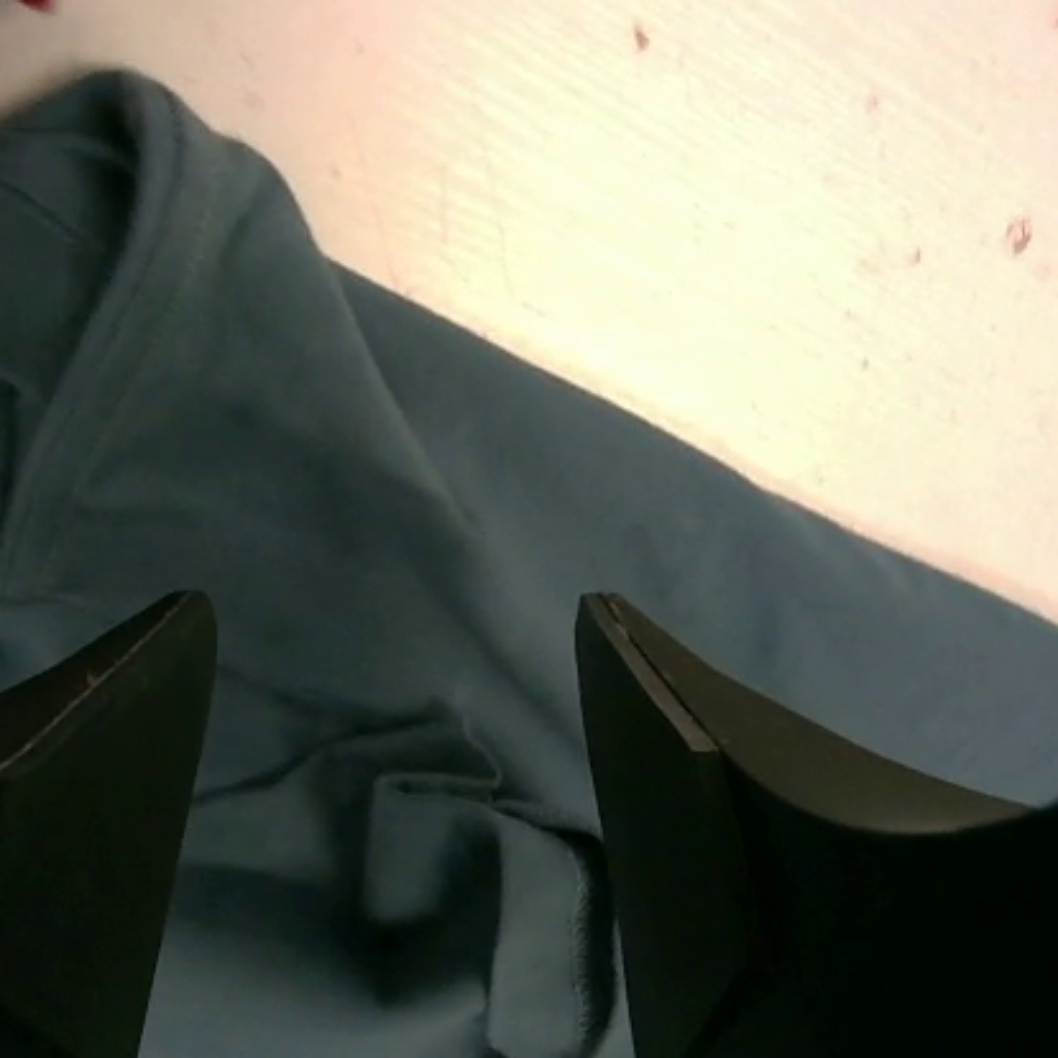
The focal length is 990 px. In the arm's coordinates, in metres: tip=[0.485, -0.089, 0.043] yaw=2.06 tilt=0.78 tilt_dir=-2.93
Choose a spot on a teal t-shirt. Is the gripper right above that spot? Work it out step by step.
Teal t-shirt: at (297, 466)
Going straight down, the gripper lands at: (352, 563)
Gap right in the picture ≈ -0.009 m
Gap up in the picture ≈ 0.019 m
Picture right, in the arm's axes = (cos(yaw), sin(yaw)) = (cos(2.06), sin(2.06)) = (-0.470, 0.883)
Picture up, in the arm's axes = (-sin(yaw), cos(yaw)) = (-0.883, -0.470)
Move = gap right * picture right + gap up * picture up = -0.009 * (-0.470, 0.883) + 0.019 * (-0.883, -0.470) = (-0.013, -0.017) m
Target = tip + move = (0.485, -0.089) + (-0.013, -0.017) = (0.472, -0.106) m
Distance to move = sqrt((-0.013)^2 + (-0.017)^2) = 0.021 m
Lined up (within 0.02 m)? 0.021 >= 0.02, so no
